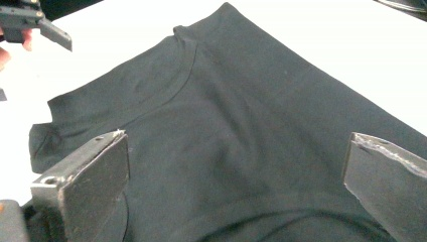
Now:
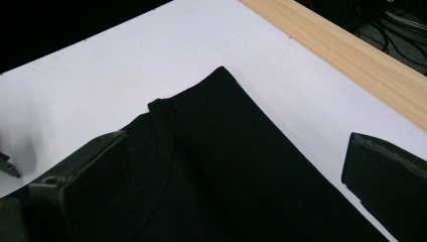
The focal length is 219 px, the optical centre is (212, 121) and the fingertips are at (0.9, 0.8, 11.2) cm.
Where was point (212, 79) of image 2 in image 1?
[220, 13]
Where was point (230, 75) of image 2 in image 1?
[235, 9]
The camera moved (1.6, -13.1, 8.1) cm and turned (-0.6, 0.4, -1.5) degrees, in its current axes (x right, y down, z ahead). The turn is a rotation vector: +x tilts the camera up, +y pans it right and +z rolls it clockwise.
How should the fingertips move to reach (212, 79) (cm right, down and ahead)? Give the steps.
Same point in image 1: (220, 13)
Lens distortion: small
With the camera's turn undone = (220, 13) rotated by (0.6, -0.4, 1.5) degrees = (221, 10)
Disparity in y = 10 - 79 = -69 px
Pixels from centre = 10 - 121 = -111 px
Depth = (focal length * move down - pixels from centre * move ahead) / disparity = (219 * (-13.1) - (-111) * 8.1) / (-69) = (-2868.9 - (-899.1)) / (-69) = -1969.8 / (-69) = 28.5 cm
Right of the camera = (x - centre x) * depth / focal length = (212 - 212) * 28.5 / 219 = 0.0 cm
Down from the camera = (y - centre y) * depth / focal length = (79 - 121) * 28.5 / 219 = -5.5 cm
Offset = (right, down, depth) - fingertips = (0.0, -5.5, 28.5) - (0.9, 0.8, 11.2) = (-0.9, -6.3, 17.3) cm
Between the fingers? no
